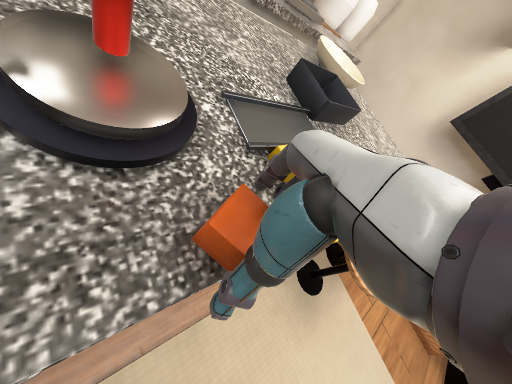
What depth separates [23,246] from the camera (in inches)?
5.24

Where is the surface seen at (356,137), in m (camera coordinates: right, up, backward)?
(0.304, 0.165, -0.606)

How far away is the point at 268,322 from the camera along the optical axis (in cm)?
111.8

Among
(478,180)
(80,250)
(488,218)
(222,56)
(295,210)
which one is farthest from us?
(478,180)

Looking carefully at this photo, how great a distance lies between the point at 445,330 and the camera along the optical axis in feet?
0.172

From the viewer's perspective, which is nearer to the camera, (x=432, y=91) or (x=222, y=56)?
(x=222, y=56)

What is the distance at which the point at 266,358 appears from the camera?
1.027 metres

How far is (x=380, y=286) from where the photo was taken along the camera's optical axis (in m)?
0.069

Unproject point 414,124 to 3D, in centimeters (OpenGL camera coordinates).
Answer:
(169.9, 72.3, -214.5)

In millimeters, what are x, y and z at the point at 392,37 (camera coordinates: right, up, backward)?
(1482, 1678, -2174)

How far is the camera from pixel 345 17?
1.424m

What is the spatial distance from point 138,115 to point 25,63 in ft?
0.249

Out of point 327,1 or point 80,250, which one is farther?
point 327,1

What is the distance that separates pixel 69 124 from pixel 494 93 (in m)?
2.808

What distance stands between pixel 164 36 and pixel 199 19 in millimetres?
142

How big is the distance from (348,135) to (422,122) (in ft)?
7.192

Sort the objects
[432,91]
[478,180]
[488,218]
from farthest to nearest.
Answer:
[432,91] > [478,180] > [488,218]

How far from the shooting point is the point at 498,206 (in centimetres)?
5.1

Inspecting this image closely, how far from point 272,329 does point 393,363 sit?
3.799ft

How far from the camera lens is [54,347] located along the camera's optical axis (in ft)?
0.396

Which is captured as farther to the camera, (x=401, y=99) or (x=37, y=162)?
(x=401, y=99)

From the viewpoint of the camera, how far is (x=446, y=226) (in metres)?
0.056

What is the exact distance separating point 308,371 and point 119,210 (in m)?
1.419
